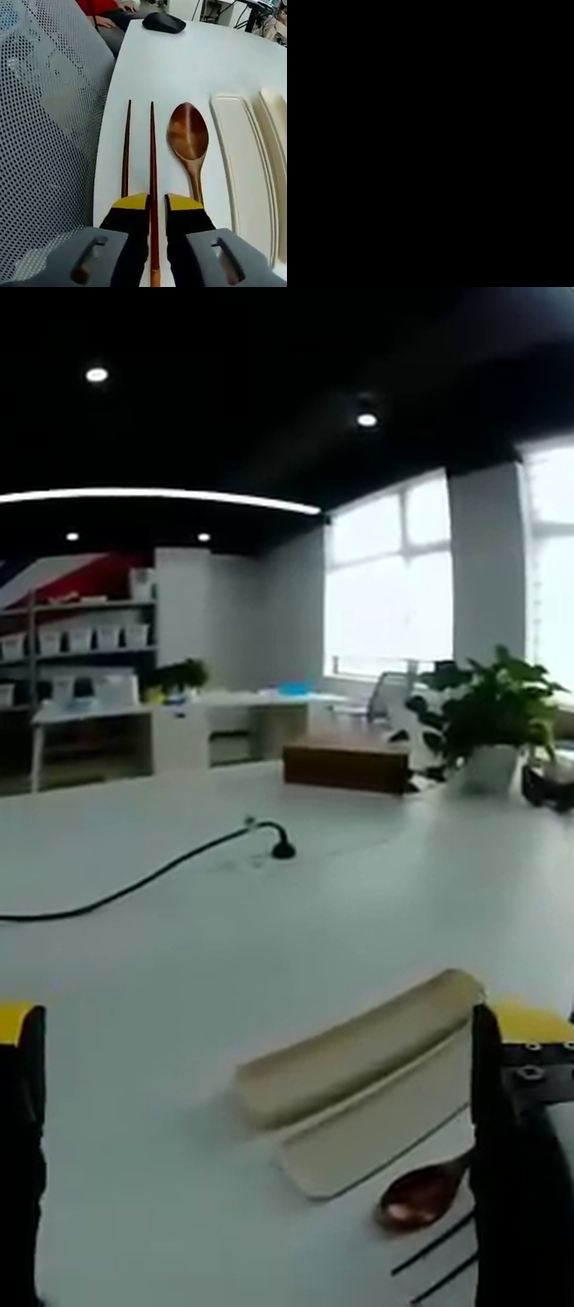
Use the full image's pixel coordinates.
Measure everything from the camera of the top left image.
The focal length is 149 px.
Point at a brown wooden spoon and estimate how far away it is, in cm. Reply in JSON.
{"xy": [188, 133], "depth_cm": 13.9}
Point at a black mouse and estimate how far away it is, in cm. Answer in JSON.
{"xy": [165, 21], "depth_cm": 26.0}
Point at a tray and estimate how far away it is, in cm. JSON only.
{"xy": [242, 168], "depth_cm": 13.3}
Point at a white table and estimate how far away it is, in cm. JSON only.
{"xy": [203, 56], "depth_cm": 22.7}
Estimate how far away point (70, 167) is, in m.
0.127
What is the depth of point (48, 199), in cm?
9.3
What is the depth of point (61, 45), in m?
0.120
